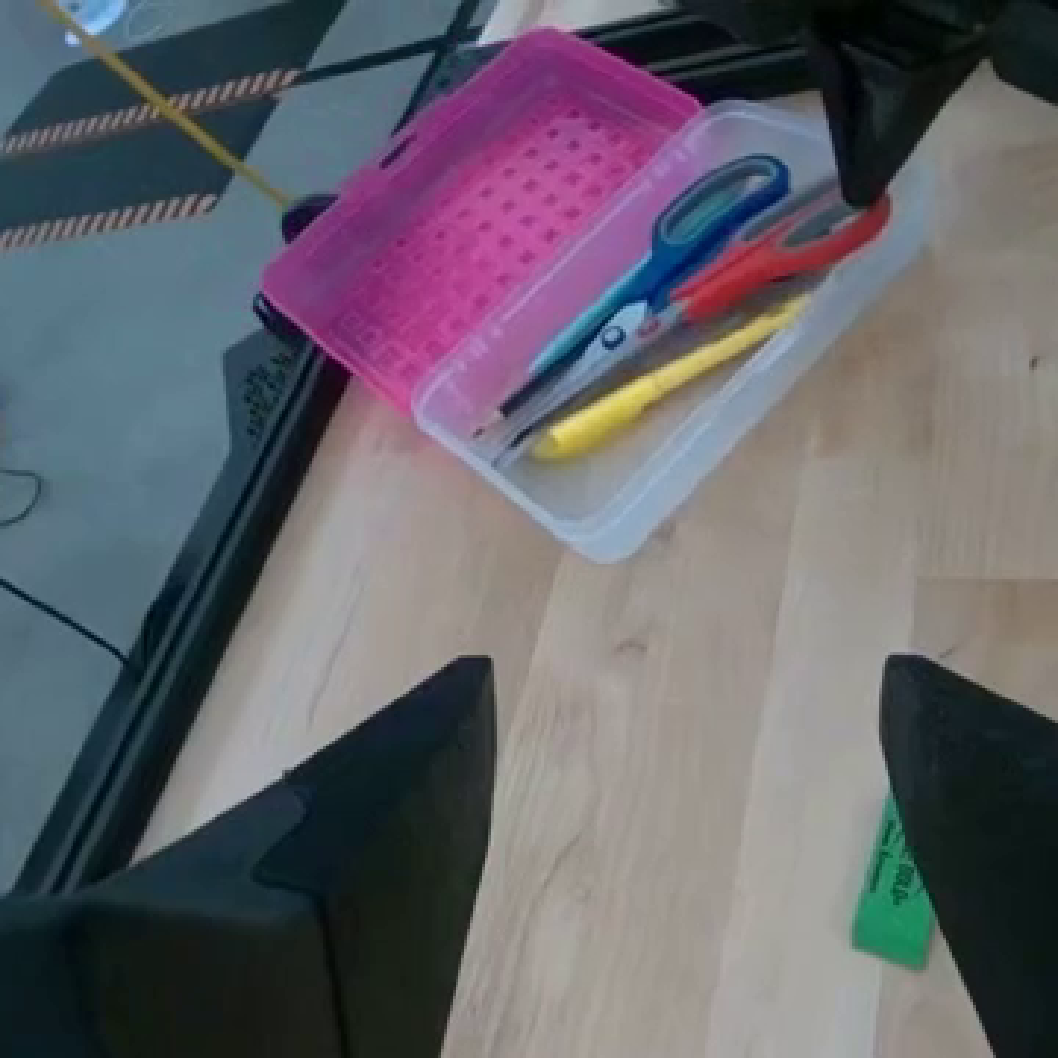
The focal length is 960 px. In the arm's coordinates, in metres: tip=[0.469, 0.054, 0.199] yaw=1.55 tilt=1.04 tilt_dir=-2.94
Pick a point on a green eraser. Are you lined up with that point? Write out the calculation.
Green eraser: at (897, 909)
Spot straight below the gripper: (906, 1021)
Error right in the image ≈ 0.003 m
Error up in the image ≈ 0.027 m
Image right, in the arm's axes = (cos(yaw), sin(yaw)) = (cos(1.55), sin(1.55)) = (0.021, 1.000)
Image up, in the arm's axes = (-sin(yaw), cos(yaw)) = (-1.000, 0.021)
Move = error right × image right + error up × image up = 0.003 × (0.021, 1.000) + 0.027 × (-1.000, 0.021) = (-0.027, 0.004) m
New position = tip + move = (0.469, 0.054) + (-0.027, 0.004) = (0.442, 0.058) m
Distance to move = √((-0.027)² + 0.004²) = 0.027 m
Lined up (within 0.02 m)? 0.027 ≥ 0.02, so no
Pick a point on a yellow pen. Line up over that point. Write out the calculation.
Yellow pen: at (589, 427)
Spot straight below the gripper: (906, 1021)
Error right in the image ≈ -0.085 m
Error up in the image ≈ 0.231 m
Image right, in the arm's axes = (cos(yaw), sin(yaw)) = (cos(1.55), sin(1.55)) = (0.021, 1.000)
Image up, in the arm's axes = (-sin(yaw), cos(yaw)) = (-1.000, 0.021)
Move = error right × image right + error up × image up = -0.085 × (0.021, 1.000) + 0.231 × (-1.000, 0.021) = (-0.233, -0.080) m
New position = tip + move = (0.469, 0.054) + (-0.233, -0.080) = (0.236, -0.026) m
Distance to move = √((-0.233)² + (-0.080)²) = 0.246 m
Already lined up (within 0.02 m)? 0.246 ≥ 0.02, so no
